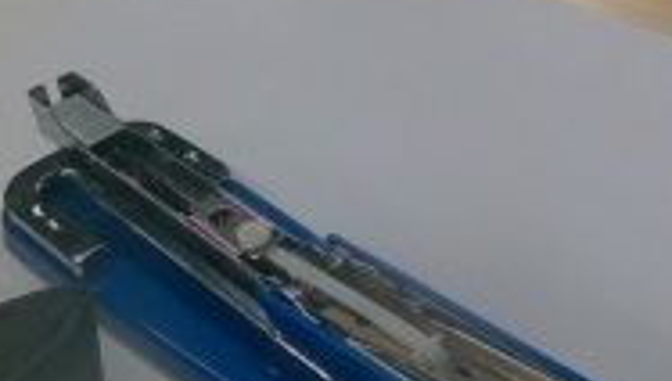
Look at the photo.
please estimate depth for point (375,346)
156 millimetres.
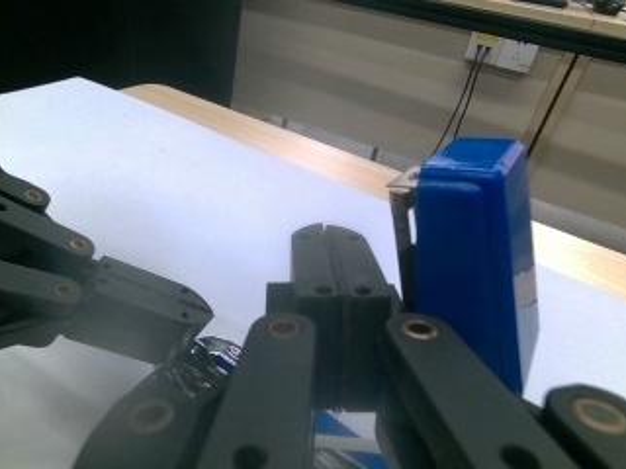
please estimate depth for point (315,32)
1359 millimetres.
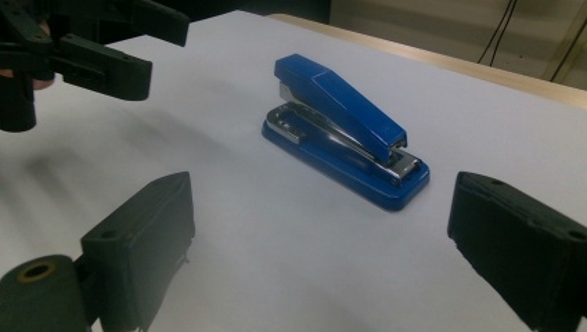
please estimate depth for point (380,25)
1456 millimetres.
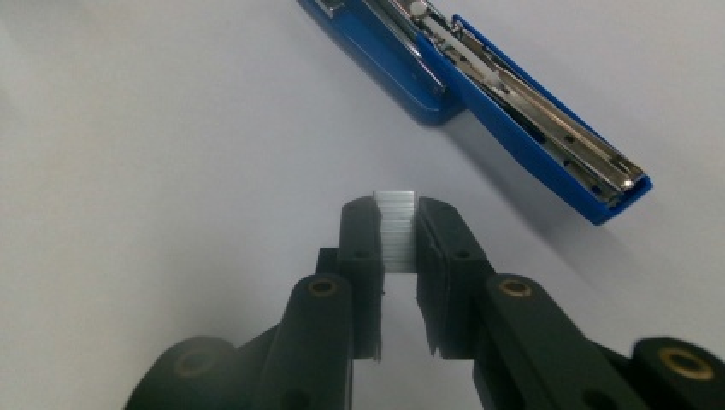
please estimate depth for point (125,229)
175 millimetres.
